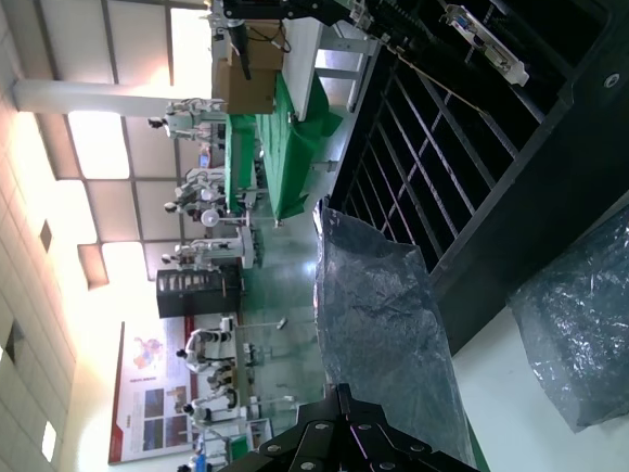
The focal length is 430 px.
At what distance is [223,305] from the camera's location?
27.750 ft

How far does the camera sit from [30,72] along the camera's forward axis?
235.35 inches

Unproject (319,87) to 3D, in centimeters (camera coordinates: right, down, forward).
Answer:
(2.1, -62.7, 180.4)

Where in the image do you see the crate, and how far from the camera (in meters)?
(498, 190), 0.371 meters

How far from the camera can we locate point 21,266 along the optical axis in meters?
5.748

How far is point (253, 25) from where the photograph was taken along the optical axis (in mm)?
1714

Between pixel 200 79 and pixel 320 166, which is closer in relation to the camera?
pixel 320 166

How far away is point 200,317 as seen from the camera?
8809 millimetres

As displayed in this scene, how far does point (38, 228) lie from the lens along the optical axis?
6.289 m

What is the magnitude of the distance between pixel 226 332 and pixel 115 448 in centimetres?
403.3

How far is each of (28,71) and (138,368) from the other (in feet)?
17.034

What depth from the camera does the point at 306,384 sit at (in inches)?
180.24

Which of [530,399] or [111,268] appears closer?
[530,399]

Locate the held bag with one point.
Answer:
(379, 309)

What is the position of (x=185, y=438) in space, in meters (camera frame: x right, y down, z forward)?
(-2.238, 3.534, 7.354)

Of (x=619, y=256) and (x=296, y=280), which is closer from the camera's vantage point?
(x=619, y=256)

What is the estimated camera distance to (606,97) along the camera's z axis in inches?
12.13

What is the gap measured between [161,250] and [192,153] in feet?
7.907

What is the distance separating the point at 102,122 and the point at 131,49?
1.189 meters
